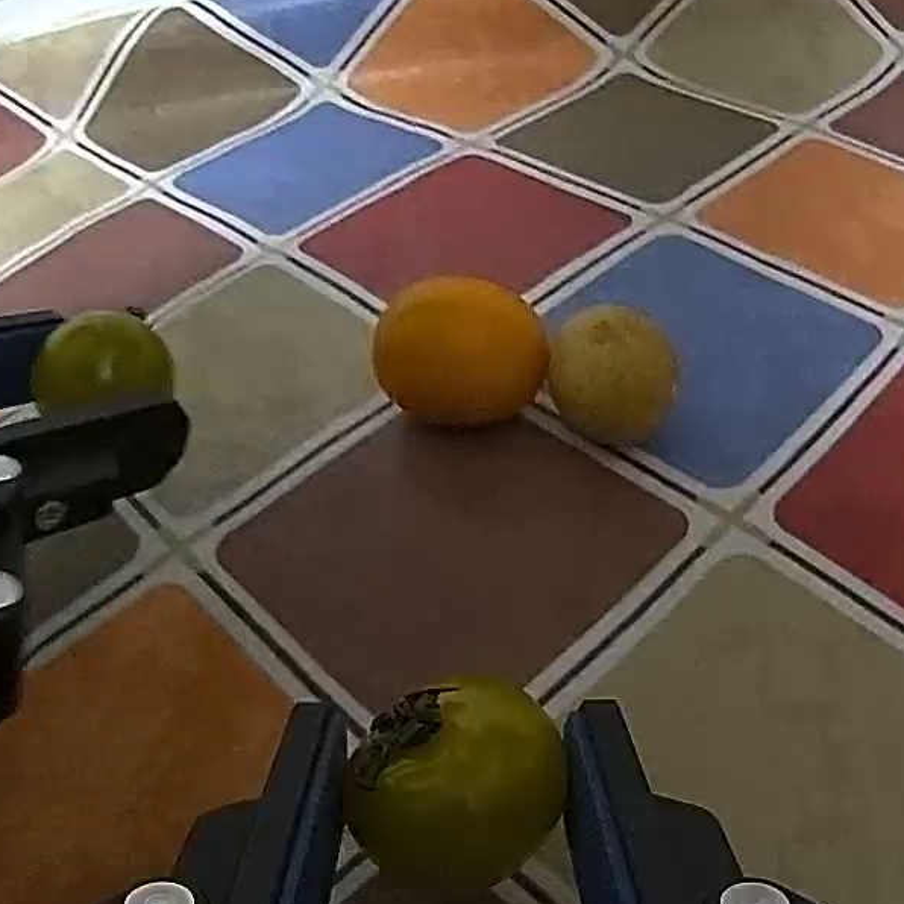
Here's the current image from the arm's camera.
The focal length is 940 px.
the yellow fruit near (612,367), width
Measure in millimetres. Number only.
Answer: 24
